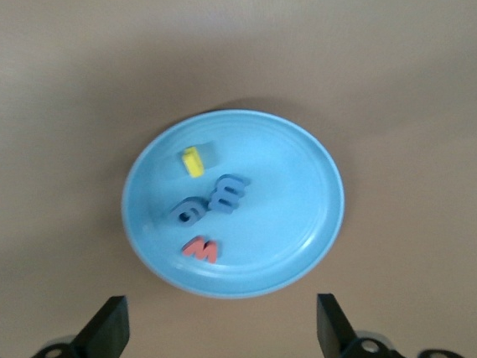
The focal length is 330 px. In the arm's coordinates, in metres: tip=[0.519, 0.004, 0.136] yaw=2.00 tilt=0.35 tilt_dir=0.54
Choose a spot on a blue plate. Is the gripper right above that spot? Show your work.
Blue plate: at (282, 228)
Going straight down, the gripper lands at: (224, 174)
Error right in the picture ≈ 0.057 m
Error up in the picture ≈ -0.063 m
Picture right, in the arm's axes = (cos(yaw), sin(yaw)) = (cos(2.00), sin(2.00)) = (-0.416, 0.909)
Picture up, in the arm's axes = (-sin(yaw), cos(yaw)) = (-0.909, -0.416)
Move = error right * picture right + error up * picture up = 0.057 * (-0.416, 0.909) + (-0.063) * (-0.909, -0.416) = (0.034, 0.078) m
New position = tip + move = (0.519, 0.004) + (0.034, 0.078) = (0.553, 0.082) m
Distance to move = sqrt(0.034^2 + 0.078^2) = 0.085 m
Lined up (within 0.02 m)? 0.085 >= 0.02, so no
